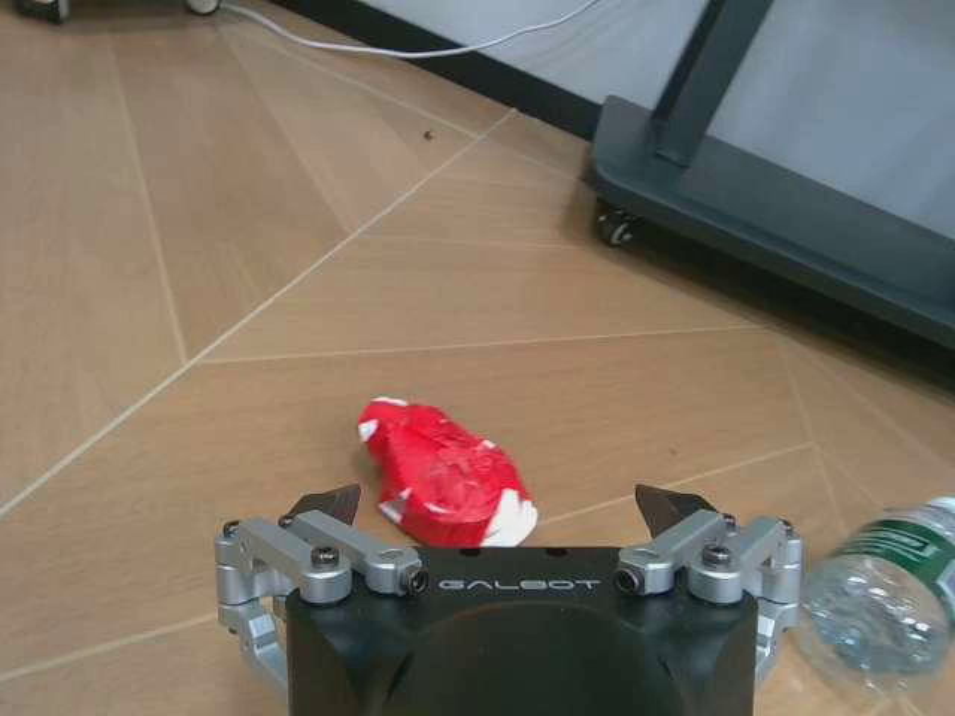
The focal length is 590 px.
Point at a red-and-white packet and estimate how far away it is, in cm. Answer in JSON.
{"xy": [445, 488], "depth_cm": 25.2}
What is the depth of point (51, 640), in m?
0.190
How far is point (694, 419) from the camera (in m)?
0.423
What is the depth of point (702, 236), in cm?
55.4
